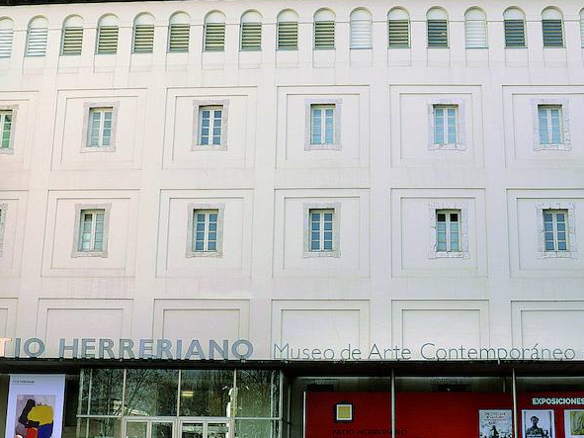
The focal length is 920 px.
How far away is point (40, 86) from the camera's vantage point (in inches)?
1246

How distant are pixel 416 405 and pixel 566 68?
12308mm

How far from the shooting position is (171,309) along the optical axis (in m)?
29.0

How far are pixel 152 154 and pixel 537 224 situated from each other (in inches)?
495

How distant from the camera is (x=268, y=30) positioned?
1239 inches

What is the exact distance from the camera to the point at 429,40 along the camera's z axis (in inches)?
1221

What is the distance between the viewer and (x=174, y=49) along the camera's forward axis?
104 feet

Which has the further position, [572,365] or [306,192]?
[306,192]

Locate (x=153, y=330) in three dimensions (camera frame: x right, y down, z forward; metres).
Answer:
(-4.27, 3.46, 28.80)

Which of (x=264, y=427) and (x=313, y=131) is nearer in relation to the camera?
(x=264, y=427)

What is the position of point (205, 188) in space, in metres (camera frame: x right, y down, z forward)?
(-2.79, -0.98, 29.93)

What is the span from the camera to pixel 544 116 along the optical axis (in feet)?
98.3

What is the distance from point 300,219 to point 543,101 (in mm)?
8873

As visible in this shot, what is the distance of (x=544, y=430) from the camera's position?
25808 millimetres

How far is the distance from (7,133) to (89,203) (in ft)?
13.0

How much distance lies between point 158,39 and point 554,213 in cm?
1441

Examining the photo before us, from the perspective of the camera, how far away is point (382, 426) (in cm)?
2629

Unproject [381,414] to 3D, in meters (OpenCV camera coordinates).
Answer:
(2.58, 5.63, 26.40)

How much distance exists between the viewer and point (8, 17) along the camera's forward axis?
32608 mm

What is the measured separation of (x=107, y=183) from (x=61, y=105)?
10.9ft
